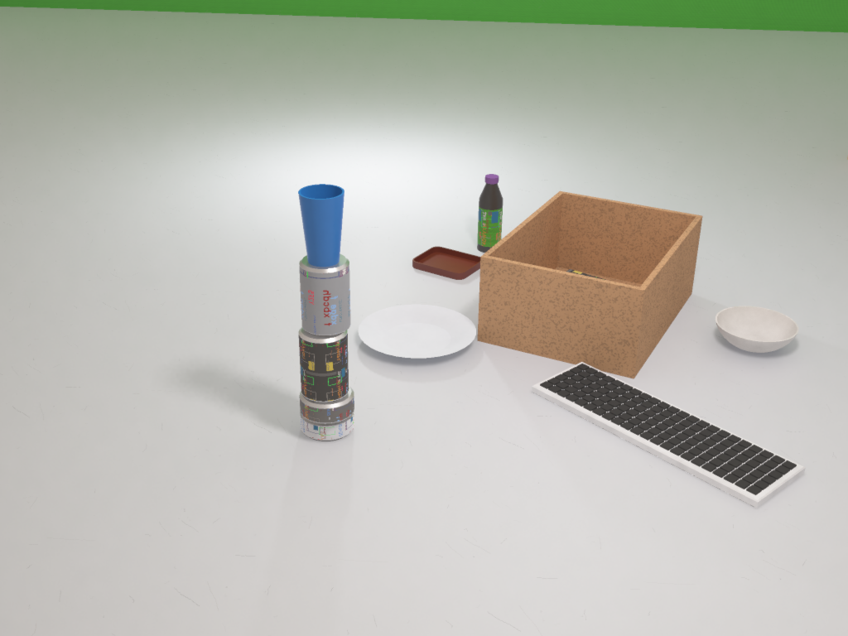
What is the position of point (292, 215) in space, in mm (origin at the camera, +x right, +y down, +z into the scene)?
(-316, -246, 2514)

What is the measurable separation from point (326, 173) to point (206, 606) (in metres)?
1.677

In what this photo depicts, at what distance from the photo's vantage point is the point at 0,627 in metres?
1.261

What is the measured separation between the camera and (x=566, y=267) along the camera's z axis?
2.240m

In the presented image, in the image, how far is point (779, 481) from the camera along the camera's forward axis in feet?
5.011

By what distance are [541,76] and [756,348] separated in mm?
2155

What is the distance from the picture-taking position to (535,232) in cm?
207.3

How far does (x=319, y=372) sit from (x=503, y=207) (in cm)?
112.6

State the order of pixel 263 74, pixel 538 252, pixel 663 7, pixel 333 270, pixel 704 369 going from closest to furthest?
pixel 333 270 → pixel 704 369 → pixel 538 252 → pixel 263 74 → pixel 663 7

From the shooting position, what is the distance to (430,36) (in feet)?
14.522

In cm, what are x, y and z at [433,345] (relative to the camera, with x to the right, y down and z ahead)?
(1.7, 5.1, 191.5)

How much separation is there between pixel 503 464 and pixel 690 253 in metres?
0.696

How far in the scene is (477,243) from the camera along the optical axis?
2335mm

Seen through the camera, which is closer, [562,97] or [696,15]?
[562,97]

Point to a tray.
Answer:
(447,262)

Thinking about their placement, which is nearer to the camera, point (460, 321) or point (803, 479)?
point (803, 479)

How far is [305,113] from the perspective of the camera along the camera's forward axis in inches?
131.24

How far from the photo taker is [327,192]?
1.522 metres

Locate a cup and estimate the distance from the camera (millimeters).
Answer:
[322, 222], 1481 millimeters
